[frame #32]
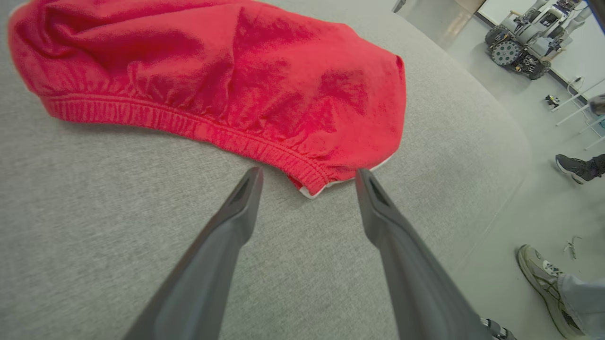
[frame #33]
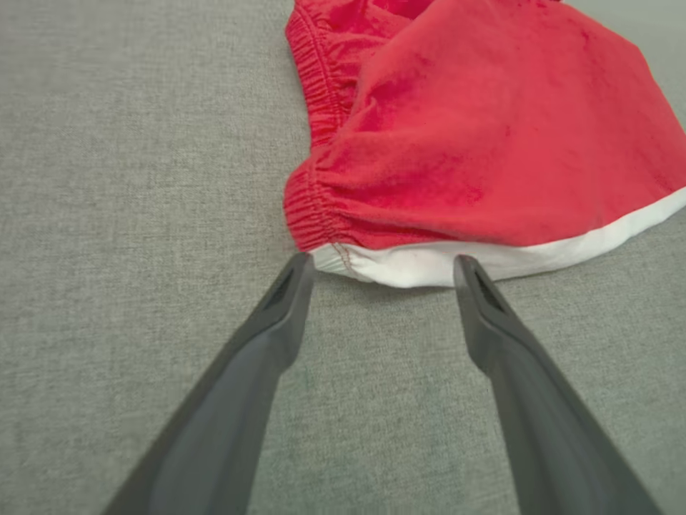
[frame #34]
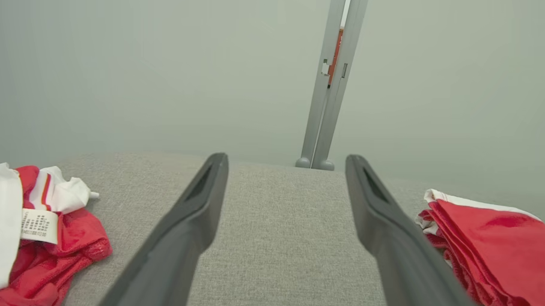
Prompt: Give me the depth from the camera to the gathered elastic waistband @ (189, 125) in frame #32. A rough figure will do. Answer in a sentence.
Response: The camera is 16 cm from the gathered elastic waistband @ (189, 125) in frame #32.

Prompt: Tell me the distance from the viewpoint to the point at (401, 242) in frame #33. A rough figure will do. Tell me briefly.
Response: Maybe 13 cm.

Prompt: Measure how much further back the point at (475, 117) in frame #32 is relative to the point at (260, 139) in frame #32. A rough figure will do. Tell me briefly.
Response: About 20 cm.

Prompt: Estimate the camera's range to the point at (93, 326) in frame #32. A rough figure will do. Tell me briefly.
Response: 10 cm or so.

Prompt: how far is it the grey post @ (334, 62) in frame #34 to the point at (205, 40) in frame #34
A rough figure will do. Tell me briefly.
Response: approx 30 cm

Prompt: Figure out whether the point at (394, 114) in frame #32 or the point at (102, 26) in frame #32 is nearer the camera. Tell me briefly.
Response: The nearer one is the point at (102, 26) in frame #32.

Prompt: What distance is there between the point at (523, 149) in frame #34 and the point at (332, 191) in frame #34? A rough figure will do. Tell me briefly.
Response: Close to 72 cm.

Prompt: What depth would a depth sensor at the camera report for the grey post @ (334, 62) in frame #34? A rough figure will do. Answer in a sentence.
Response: The camera is 69 cm from the grey post @ (334, 62) in frame #34.

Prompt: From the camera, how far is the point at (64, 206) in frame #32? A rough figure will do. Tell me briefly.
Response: Its depth is about 12 cm.

